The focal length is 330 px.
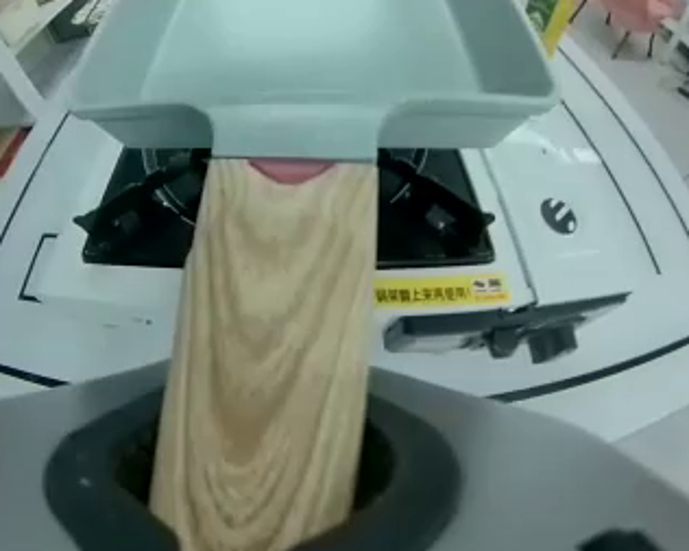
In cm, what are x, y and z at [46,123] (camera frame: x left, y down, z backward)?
(37.5, -17.9, -27.6)

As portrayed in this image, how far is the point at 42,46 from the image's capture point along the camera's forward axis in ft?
4.19

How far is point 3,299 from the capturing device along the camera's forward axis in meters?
0.20

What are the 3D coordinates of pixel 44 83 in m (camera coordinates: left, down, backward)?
(1.691, -1.030, -1.150)

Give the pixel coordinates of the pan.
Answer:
[306, 11]

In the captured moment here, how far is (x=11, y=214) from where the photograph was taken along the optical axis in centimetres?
22.8

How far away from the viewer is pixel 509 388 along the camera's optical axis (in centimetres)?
22.5

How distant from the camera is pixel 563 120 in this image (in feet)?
1.08

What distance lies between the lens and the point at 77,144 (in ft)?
0.88

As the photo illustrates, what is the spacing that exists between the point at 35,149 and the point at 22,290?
0.20 m

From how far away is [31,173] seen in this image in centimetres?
24.8

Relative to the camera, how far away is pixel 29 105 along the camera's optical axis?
0.84m
